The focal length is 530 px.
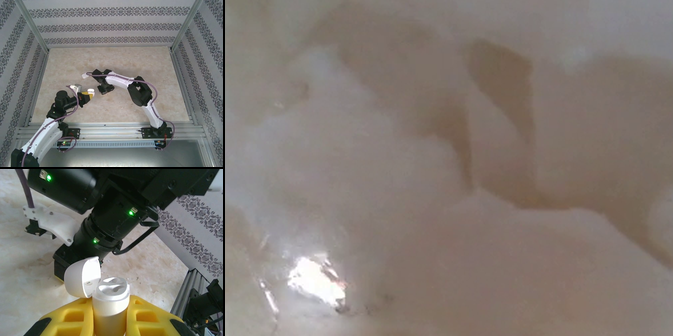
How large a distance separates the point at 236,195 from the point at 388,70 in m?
0.030

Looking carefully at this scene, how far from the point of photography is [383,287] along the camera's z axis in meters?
0.083

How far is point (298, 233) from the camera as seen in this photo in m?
0.082

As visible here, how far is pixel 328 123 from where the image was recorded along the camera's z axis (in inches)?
3.03

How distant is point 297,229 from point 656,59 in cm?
5.8

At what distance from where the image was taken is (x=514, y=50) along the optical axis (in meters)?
0.073

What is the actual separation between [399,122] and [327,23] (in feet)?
0.052

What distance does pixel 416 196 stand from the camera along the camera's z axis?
7.9 cm

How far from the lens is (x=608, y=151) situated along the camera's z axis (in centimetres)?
7.6

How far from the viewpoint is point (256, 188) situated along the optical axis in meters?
0.080

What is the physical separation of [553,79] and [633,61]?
11mm

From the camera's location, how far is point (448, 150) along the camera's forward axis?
0.077 metres

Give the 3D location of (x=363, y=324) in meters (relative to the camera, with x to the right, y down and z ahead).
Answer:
(-0.014, 0.026, 0.085)

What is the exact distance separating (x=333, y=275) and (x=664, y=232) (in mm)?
52

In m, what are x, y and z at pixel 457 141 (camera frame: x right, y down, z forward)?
(0.001, -0.004, 0.077)

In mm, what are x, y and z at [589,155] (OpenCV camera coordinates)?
(20, -2, 76)

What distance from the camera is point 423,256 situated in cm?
8.2
